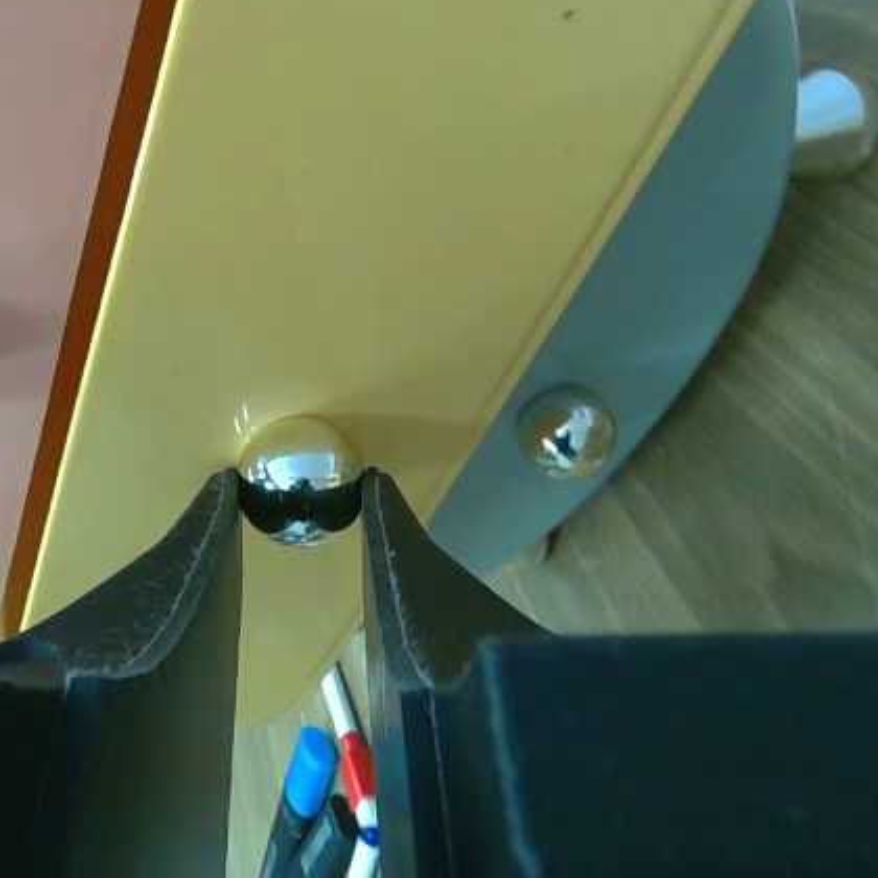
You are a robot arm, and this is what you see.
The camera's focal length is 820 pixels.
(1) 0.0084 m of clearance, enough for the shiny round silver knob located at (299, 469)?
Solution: No
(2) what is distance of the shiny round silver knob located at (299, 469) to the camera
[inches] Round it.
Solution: 5
